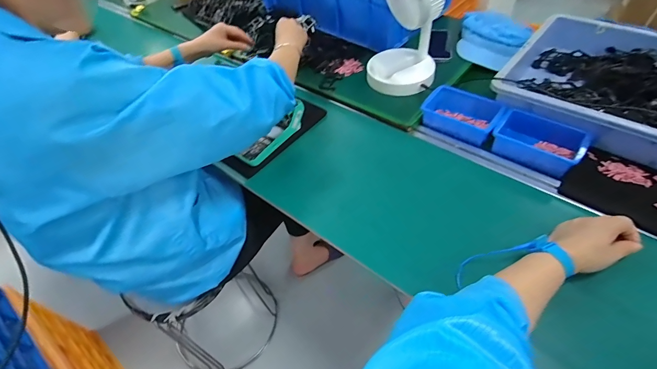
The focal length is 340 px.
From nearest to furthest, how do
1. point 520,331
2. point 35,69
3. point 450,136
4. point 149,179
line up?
1. point 520,331
2. point 35,69
3. point 149,179
4. point 450,136

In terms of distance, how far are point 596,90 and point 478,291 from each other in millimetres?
531

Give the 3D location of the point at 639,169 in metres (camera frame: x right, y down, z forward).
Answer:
(0.512, -0.025, 0.557)

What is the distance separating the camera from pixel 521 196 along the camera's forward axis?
582 millimetres

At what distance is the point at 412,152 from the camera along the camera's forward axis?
0.67 m

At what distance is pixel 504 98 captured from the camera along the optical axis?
66.7cm

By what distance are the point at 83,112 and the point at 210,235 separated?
325 mm

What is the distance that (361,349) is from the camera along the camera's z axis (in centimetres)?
93.7

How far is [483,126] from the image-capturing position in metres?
0.67

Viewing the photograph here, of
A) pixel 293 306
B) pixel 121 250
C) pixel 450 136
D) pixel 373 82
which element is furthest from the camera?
pixel 293 306

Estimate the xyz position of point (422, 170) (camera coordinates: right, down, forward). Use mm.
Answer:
(180, -27, 647)

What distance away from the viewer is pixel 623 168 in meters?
0.56

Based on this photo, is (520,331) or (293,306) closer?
(520,331)

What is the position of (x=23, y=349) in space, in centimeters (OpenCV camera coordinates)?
(-71.0, 38.5, 78.8)

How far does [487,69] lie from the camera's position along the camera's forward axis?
795 mm

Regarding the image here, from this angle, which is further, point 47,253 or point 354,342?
point 354,342

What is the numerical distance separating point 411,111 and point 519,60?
26.9 cm

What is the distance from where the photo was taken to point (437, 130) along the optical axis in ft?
2.33

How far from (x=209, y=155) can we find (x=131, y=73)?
6.25 inches

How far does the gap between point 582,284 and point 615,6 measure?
158.0 cm

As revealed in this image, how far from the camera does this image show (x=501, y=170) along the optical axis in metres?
0.62

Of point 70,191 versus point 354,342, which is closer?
point 70,191

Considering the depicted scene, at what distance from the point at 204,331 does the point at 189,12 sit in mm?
1139
